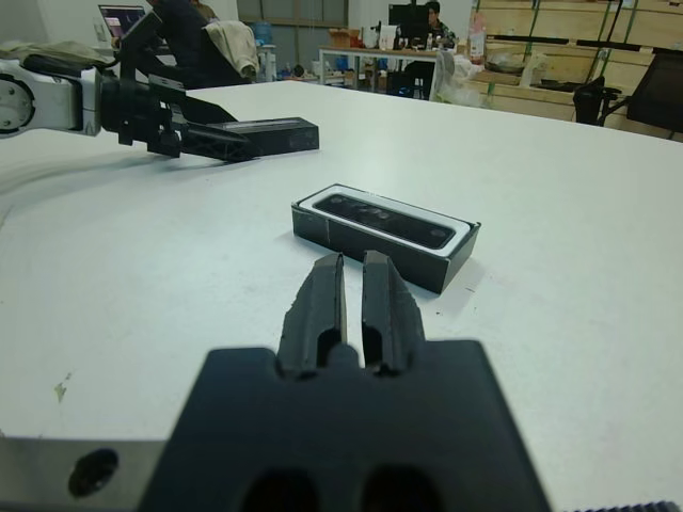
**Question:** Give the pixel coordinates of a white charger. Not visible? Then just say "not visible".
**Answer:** not visible

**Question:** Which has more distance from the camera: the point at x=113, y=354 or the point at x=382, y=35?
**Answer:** the point at x=382, y=35

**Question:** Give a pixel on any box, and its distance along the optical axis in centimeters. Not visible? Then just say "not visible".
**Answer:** x=384, y=229, 18 cm

